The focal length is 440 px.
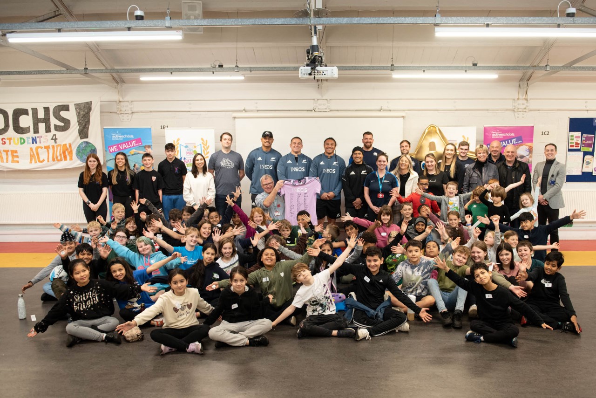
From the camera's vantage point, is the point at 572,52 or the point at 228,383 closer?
the point at 228,383

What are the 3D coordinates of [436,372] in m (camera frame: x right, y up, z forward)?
(1.21, -1.52, 3.87)

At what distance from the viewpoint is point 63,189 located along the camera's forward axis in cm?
1034

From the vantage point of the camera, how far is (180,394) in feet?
11.7

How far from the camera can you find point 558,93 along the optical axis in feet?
33.2

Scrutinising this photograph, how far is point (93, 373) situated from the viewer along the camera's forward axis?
3.96 m

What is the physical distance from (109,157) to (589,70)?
10.5 metres

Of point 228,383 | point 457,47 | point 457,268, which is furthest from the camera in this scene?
point 457,47

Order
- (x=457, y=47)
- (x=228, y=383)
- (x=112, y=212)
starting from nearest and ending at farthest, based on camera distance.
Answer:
(x=228, y=383) < (x=112, y=212) < (x=457, y=47)

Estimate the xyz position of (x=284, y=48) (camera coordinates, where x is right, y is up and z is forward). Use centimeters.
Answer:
(-28, 321, 942)

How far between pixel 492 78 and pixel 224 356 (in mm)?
8386

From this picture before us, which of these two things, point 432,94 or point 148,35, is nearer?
point 148,35

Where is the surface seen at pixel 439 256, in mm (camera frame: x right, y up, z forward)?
(1862, -752, 5816)

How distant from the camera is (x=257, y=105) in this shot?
396 inches

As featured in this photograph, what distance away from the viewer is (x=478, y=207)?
7.13 m

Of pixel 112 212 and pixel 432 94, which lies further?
pixel 432 94

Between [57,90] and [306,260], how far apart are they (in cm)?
814

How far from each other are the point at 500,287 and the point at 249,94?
282 inches

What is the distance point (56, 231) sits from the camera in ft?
33.8

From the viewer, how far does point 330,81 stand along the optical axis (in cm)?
1004

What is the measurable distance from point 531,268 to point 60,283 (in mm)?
5872

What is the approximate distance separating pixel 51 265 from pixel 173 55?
5.63 m

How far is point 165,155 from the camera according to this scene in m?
10.1
